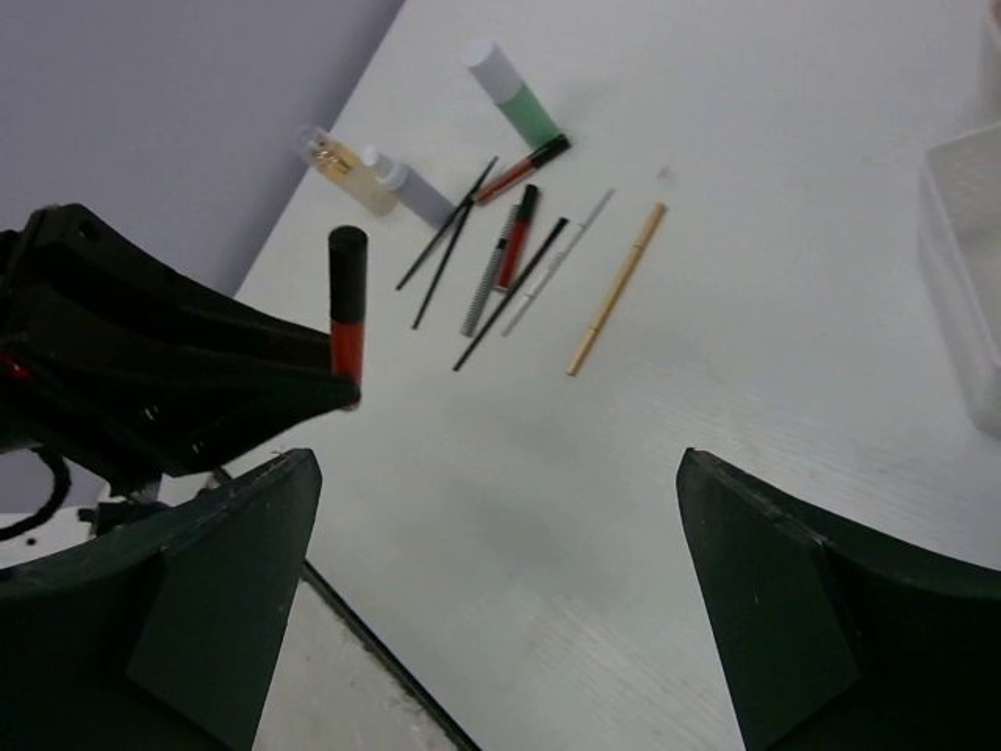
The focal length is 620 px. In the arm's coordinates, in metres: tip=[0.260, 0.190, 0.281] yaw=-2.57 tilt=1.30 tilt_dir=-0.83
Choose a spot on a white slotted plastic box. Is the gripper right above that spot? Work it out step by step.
White slotted plastic box: at (961, 172)
Spot straight below the gripper: (739, 564)
Gap right in the image ≈ 0.150 m
Gap up in the image ≈ 0.178 m
Image right, in the arm's axes = (cos(yaw), sin(yaw)) = (cos(-2.57), sin(-2.57)) = (-0.841, -0.541)
Image up, in the arm's axes = (-sin(yaw), cos(yaw)) = (0.541, -0.841)
Move = gap right * image right + gap up * image up = 0.150 * (-0.841, -0.541) + 0.178 * (0.541, -0.841) = (-0.030, -0.231) m
Goal = tip + move = (0.260, 0.190) + (-0.030, -0.231) = (0.230, -0.041) m
Distance to move = sqrt((-0.030)^2 + (-0.231)^2) = 0.233 m
Lined up (within 0.02 m)? 0.233 >= 0.02, so no
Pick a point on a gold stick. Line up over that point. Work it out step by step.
Gold stick: at (659, 212)
Spot straight below the gripper: (739, 564)
Gap right in the image ≈ -0.020 m
Gap up in the image ≈ 0.264 m
Image right, in the arm's axes = (cos(yaw), sin(yaw)) = (cos(-2.57), sin(-2.57)) = (-0.841, -0.541)
Image up, in the arm's axes = (-sin(yaw), cos(yaw)) = (0.541, -0.841)
Move = gap right * image right + gap up * image up = -0.020 * (-0.841, -0.541) + 0.264 * (0.541, -0.841) = (0.160, -0.211) m
Goal = tip + move = (0.260, 0.190) + (0.160, -0.211) = (0.420, -0.021) m
Distance to move = sqrt(0.160^2 + (-0.211)^2) = 0.265 m
Lined up to begin with (within 0.02 m)? 0.265 >= 0.02, so no
